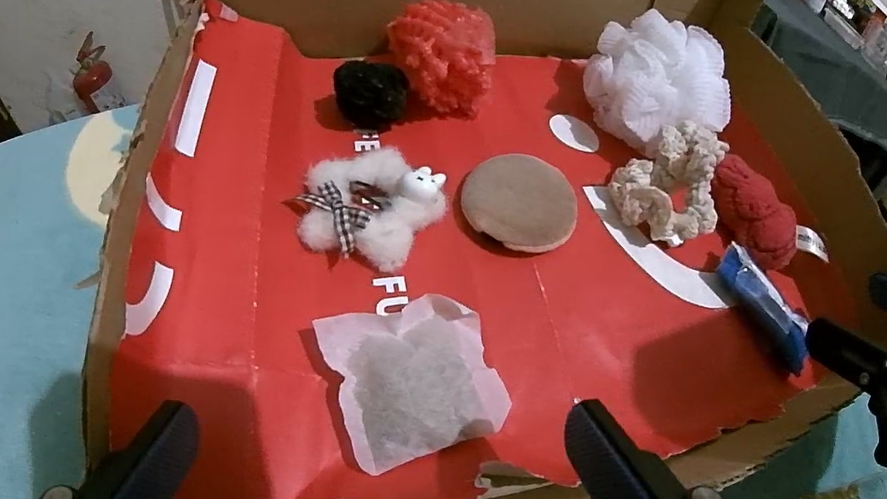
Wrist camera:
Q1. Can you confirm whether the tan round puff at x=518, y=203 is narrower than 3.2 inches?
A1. Yes

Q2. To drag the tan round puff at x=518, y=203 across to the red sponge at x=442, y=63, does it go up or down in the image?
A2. Up

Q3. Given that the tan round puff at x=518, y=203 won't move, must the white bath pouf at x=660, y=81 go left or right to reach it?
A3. Left

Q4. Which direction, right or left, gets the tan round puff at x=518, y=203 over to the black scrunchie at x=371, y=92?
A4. Left

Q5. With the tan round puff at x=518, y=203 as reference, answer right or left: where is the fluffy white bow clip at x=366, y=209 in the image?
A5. Left

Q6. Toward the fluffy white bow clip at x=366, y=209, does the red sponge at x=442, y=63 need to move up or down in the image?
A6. Down

